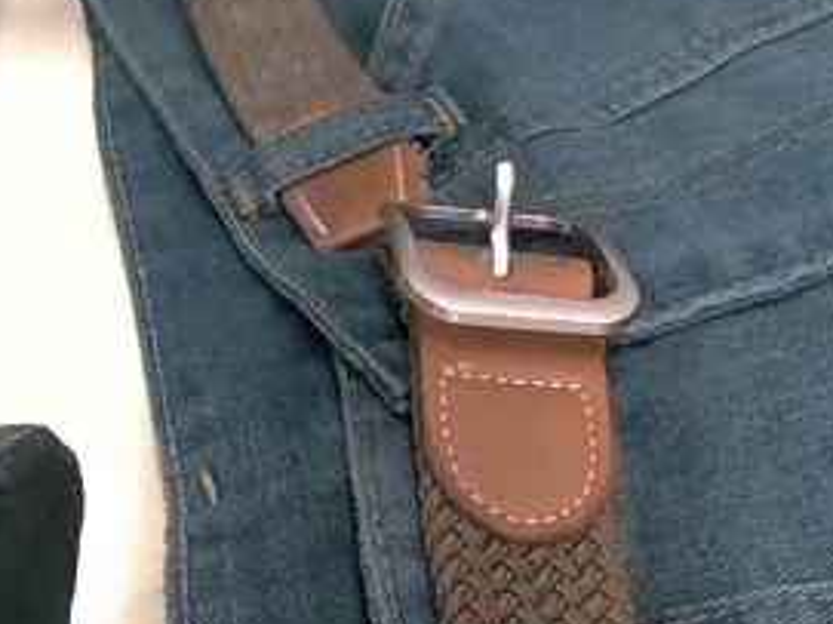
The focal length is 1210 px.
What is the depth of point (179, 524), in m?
0.181
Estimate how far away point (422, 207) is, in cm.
20.8
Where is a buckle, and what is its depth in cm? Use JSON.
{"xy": [447, 302], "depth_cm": 18.1}
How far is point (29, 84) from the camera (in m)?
0.272
